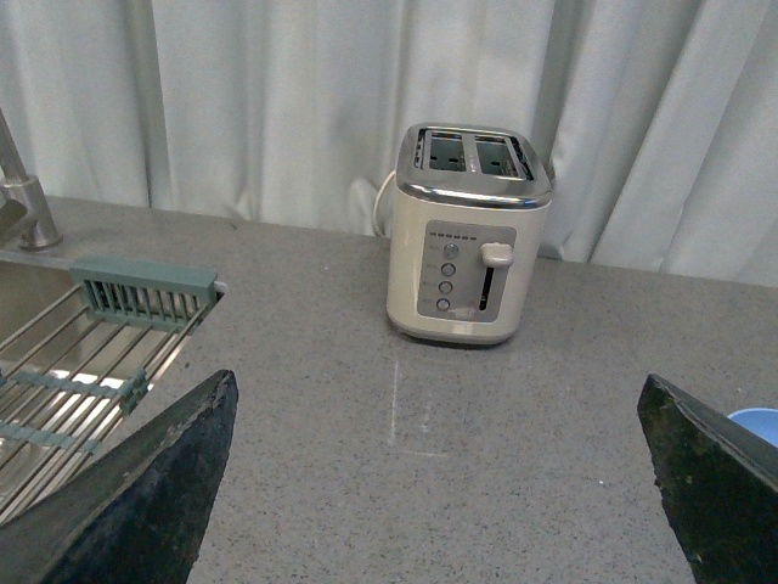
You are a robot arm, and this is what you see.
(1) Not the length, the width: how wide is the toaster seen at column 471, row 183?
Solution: Somewhere near 14.4 centimeters.
